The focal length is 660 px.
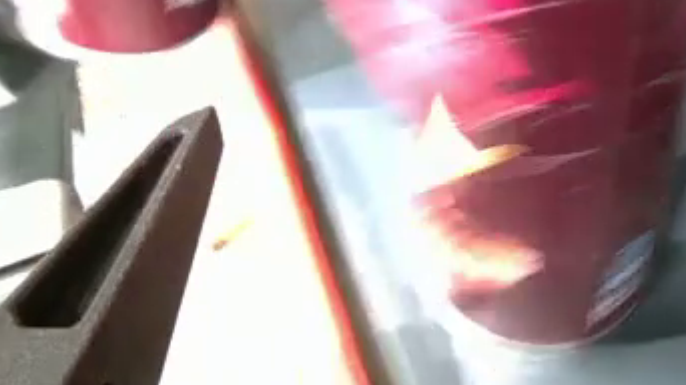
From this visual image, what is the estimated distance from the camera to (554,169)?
4.31 inches

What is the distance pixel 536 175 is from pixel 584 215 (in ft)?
0.058

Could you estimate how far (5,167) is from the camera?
0.428 meters

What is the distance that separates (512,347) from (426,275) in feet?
0.113

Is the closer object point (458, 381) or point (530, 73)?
point (530, 73)

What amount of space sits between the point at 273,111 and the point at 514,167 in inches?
6.14

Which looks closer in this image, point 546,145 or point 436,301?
point 546,145

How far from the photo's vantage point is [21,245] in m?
0.389

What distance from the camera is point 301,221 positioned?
0.744 feet

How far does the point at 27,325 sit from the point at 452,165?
2.70 inches

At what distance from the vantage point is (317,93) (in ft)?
0.843

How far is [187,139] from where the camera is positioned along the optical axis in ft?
0.362

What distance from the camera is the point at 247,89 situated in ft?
0.869

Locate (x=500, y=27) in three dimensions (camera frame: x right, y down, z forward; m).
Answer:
(0.021, -0.022, 0.085)

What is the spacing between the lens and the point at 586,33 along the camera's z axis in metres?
0.084

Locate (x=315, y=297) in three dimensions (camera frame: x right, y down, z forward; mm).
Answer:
(-8, 33, 214)

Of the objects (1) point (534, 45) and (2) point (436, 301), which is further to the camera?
(2) point (436, 301)

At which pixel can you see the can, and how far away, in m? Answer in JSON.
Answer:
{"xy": [552, 93], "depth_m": 0.094}
